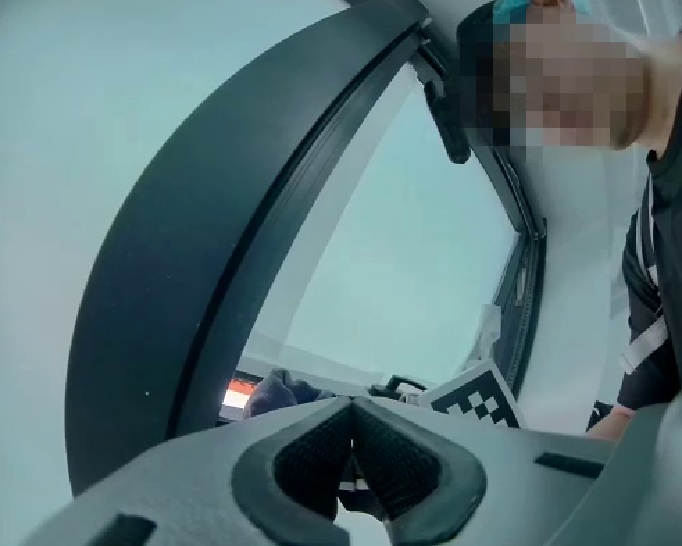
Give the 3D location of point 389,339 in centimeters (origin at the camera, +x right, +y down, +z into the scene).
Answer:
(11.7, 15.9, 47.8)

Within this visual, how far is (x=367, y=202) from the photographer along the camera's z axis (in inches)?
16.16

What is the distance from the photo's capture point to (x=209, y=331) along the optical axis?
0.13 meters

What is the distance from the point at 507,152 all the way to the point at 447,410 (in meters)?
0.69

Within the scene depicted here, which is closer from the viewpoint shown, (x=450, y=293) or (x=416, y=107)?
(x=416, y=107)

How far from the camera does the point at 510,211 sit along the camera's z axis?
0.65 meters

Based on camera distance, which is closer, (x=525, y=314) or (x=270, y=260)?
(x=270, y=260)

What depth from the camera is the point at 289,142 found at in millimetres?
146

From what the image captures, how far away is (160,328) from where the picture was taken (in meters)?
0.10

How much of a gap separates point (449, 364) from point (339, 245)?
1.831 feet

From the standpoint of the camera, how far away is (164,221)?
104 mm

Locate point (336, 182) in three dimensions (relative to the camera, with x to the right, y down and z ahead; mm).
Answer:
(-8, -167, 376)

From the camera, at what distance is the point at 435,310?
0.54 meters

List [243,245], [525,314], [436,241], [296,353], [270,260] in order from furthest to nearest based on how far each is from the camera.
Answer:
[525,314]
[436,241]
[296,353]
[270,260]
[243,245]

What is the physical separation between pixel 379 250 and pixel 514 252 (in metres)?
0.68

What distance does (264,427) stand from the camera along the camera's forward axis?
6.9 centimetres

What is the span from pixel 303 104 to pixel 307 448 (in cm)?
22.4
